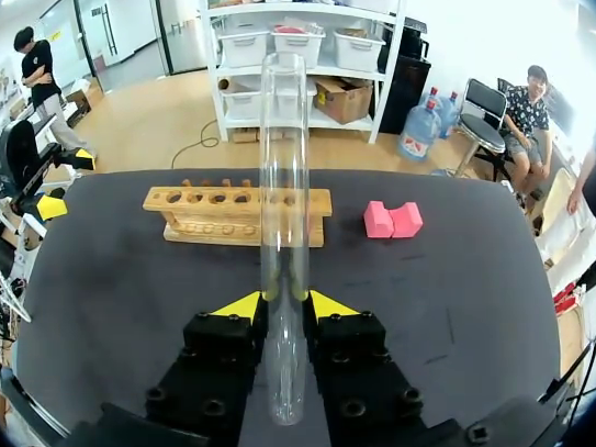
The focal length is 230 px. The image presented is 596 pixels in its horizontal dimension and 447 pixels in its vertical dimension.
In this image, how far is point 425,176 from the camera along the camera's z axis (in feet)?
1.411

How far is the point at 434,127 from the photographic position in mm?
1300

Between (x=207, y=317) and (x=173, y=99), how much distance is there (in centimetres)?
279.8

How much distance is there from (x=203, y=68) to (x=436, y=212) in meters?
3.476

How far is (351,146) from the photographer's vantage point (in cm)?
163.4

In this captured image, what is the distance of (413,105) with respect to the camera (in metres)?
1.495

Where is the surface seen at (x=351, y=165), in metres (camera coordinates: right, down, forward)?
(0.370, -0.396, 1.529)

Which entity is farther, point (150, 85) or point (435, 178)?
point (150, 85)

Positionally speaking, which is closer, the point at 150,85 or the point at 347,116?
the point at 347,116

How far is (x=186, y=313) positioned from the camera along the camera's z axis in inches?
10.42

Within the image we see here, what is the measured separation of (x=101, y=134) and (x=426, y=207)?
2957 millimetres

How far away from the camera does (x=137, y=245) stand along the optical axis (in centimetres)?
31.0

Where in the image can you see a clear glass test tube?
[284,161]

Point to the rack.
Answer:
[238, 215]

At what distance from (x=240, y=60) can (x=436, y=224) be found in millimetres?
1352

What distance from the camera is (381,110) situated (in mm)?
1424

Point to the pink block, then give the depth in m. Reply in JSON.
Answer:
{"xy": [386, 220], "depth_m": 0.319}

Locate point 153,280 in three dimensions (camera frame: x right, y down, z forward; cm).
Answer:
(-20.9, 8.6, 28.3)

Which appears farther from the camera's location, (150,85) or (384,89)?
(150,85)

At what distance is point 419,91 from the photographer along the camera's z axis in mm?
1381
